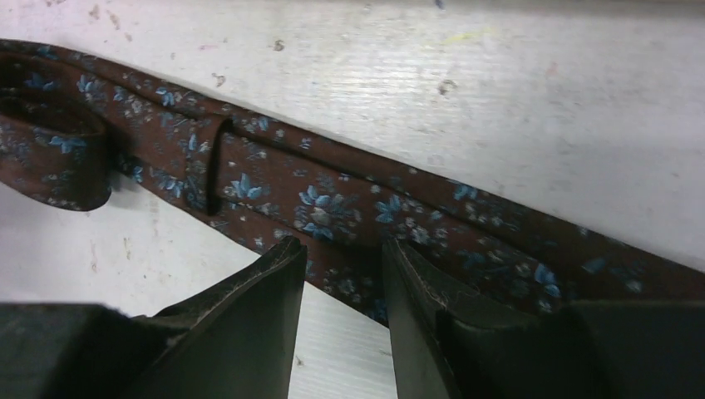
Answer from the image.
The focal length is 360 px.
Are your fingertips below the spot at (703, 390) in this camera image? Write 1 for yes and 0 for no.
0
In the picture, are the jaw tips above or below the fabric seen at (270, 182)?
below
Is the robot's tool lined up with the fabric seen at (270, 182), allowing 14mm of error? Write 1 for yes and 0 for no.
0
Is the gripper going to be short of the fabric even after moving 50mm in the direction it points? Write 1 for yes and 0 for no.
0
